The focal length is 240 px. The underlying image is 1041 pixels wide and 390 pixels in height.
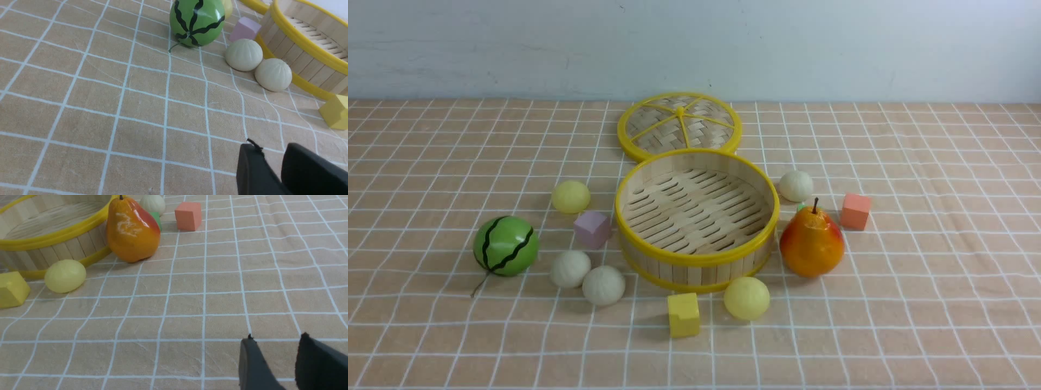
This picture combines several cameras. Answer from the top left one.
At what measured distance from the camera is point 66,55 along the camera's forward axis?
0.856 feet

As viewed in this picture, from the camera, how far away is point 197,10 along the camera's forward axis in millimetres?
308

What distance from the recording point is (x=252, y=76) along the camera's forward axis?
1.193 ft

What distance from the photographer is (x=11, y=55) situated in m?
0.24

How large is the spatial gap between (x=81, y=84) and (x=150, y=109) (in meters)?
0.07

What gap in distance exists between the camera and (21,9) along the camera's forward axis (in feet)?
0.92

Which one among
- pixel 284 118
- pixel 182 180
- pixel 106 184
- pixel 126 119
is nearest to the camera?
pixel 106 184

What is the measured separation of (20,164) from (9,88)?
0.245 ft

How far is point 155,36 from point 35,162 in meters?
0.22

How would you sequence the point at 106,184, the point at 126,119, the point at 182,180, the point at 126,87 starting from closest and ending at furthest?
the point at 106,184, the point at 182,180, the point at 126,119, the point at 126,87

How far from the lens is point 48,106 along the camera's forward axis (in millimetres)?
215

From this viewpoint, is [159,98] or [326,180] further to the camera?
[159,98]

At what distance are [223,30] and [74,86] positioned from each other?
28.5cm

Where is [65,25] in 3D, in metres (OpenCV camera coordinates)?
(-0.130, -0.090, 0.291)

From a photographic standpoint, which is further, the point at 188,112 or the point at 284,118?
the point at 284,118

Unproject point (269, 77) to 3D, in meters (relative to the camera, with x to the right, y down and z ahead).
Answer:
(0.130, -0.033, 0.339)

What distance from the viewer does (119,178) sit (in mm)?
196

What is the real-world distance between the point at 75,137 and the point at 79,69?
0.270 feet

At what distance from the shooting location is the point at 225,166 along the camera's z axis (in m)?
0.24

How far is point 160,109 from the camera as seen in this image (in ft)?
0.85

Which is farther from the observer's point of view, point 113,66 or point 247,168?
point 113,66

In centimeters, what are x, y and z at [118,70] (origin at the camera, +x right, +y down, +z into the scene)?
(-6.4, -3.3, 27.3)

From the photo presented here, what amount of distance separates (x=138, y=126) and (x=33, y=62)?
0.396ft
